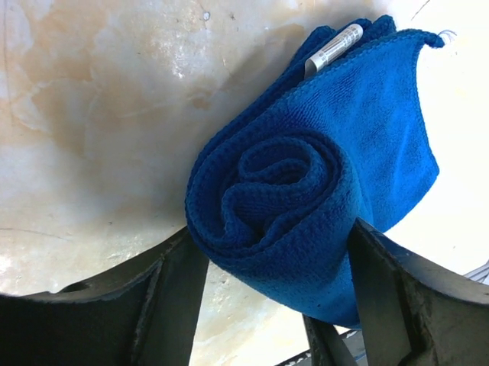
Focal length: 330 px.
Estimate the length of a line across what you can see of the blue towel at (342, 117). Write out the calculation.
Real span ≈ 12.8 cm
Endpoints: (254, 287), (393, 21)
Apparent span = sqrt((393 - 254)^2 + (287 - 21)^2) = 300 px
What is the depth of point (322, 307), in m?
0.151
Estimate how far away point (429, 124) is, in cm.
22.9
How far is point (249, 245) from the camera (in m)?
0.117
